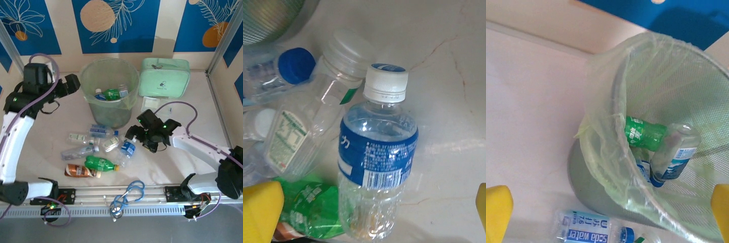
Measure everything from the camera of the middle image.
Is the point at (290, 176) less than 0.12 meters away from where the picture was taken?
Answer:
No
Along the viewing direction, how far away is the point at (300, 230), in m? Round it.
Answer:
About 0.23 meters.
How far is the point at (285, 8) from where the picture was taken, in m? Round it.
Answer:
Close to 0.17 meters.
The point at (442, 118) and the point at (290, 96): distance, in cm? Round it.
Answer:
About 13 centimeters, straight-line.
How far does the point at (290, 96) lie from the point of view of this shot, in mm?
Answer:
Roughly 172 millimeters.
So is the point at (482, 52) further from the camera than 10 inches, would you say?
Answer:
No
